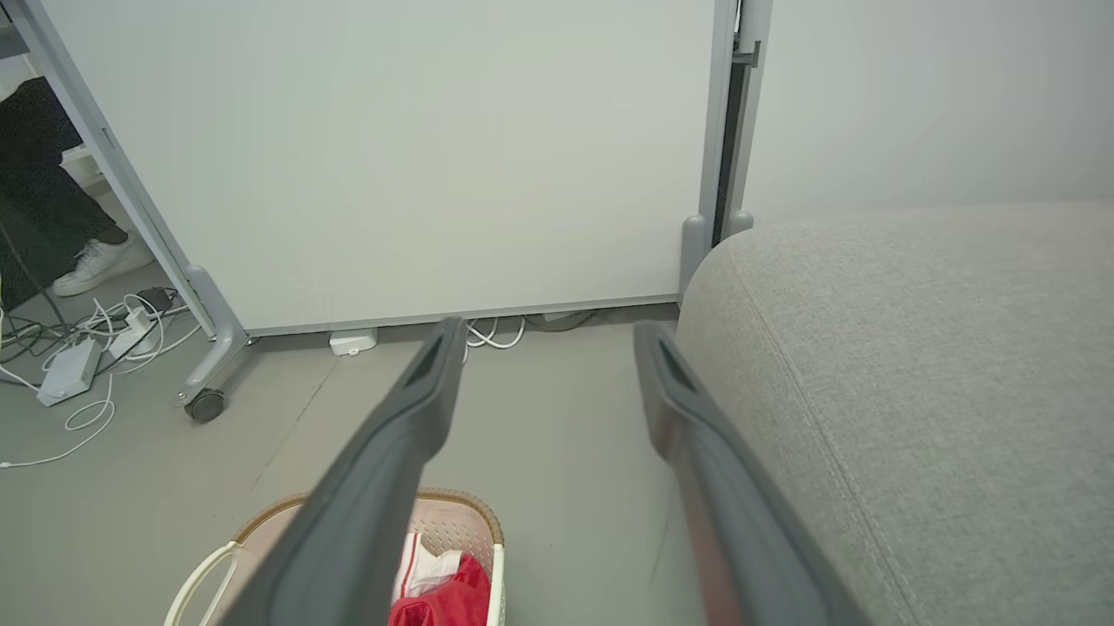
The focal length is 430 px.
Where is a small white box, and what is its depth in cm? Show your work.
Position in the image: (350, 342)
Edges: (330, 344), (377, 340)
Size in pixels = √((377 − 330)² + (344 − 340)²) = 47 px
True size ≈ 9.9 cm
Distance = focal length × true size / size in pixels = 430 × 9.9 / 47 = 90.6 cm
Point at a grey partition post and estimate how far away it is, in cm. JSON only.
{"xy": [191, 281], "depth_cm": 82.4}
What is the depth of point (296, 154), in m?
0.689
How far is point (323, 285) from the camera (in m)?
0.841
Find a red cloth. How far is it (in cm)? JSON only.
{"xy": [462, 605], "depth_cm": 39.2}
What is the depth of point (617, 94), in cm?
63.4
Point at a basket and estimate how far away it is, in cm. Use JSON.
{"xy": [454, 520], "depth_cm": 46.8}
